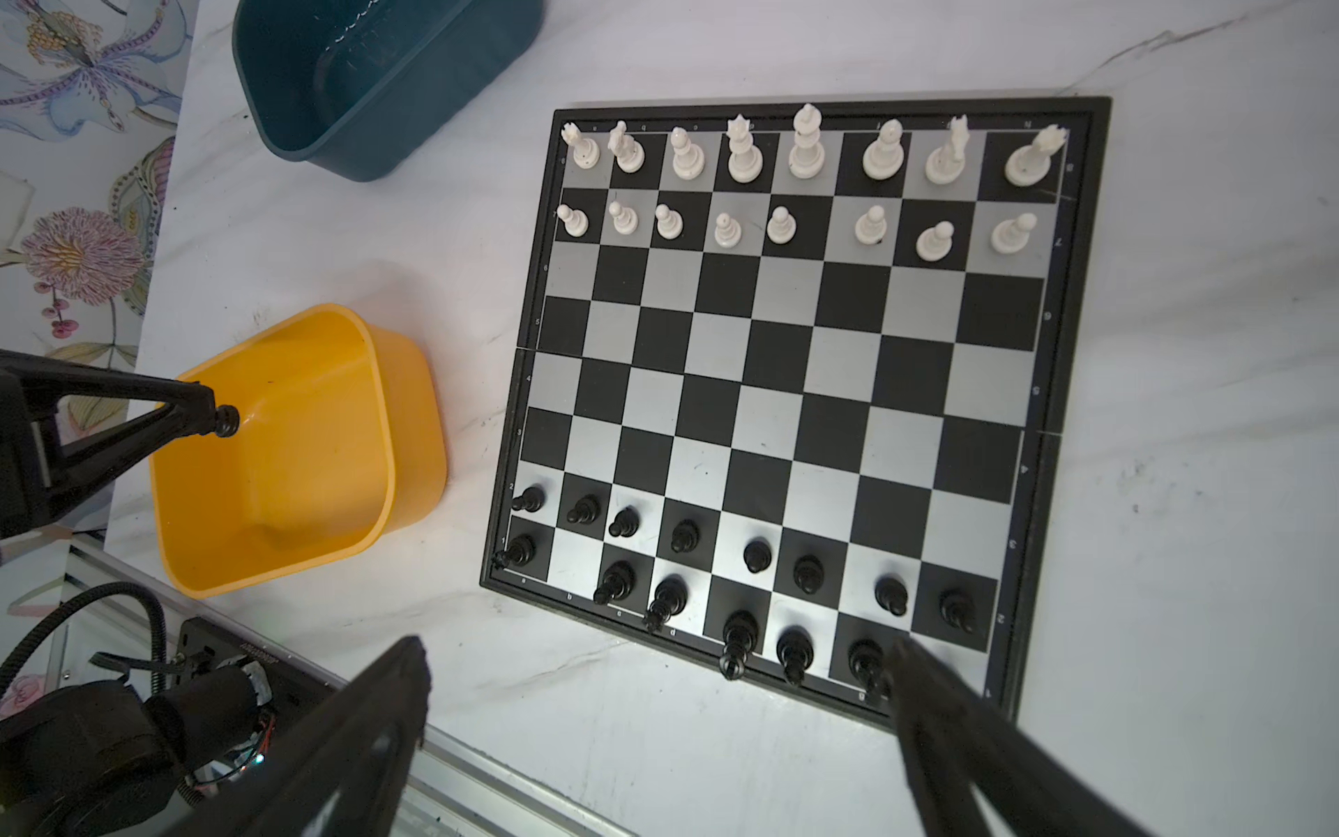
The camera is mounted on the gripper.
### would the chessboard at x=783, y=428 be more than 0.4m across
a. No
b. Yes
a. No

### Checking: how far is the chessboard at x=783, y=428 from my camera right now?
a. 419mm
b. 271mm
b. 271mm

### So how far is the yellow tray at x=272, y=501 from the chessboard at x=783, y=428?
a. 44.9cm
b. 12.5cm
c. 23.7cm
a. 44.9cm

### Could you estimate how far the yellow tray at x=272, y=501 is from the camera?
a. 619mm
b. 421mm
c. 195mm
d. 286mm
b. 421mm

